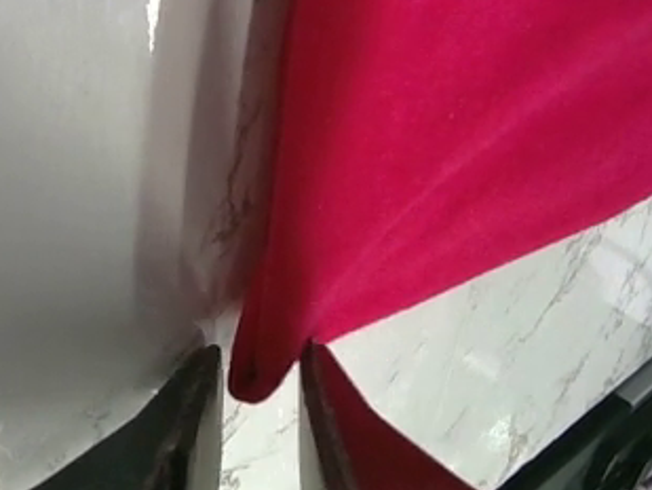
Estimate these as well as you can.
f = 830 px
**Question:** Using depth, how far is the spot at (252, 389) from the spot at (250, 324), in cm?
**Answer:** 1.4

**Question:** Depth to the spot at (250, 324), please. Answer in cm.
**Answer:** 14.5

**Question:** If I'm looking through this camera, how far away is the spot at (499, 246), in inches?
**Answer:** 7.7

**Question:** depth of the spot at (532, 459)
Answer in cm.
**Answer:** 38.0

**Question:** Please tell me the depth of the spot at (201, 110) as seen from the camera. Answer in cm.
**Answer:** 11.8

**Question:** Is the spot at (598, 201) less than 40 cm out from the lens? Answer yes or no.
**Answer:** yes

